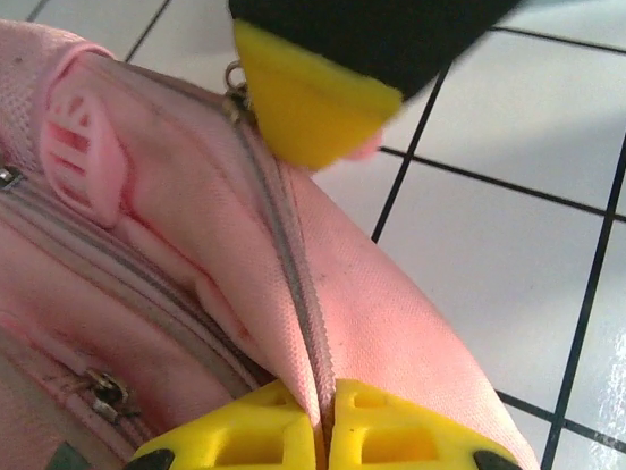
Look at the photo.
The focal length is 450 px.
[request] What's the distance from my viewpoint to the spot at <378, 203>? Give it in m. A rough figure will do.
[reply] ~0.24 m
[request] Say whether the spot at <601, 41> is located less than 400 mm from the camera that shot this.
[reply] yes
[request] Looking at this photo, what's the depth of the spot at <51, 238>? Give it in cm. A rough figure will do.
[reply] ~14 cm
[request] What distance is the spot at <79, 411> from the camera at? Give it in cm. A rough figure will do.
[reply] ~13 cm
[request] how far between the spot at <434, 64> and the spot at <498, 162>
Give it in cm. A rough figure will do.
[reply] ~18 cm
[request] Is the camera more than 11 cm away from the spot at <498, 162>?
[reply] yes
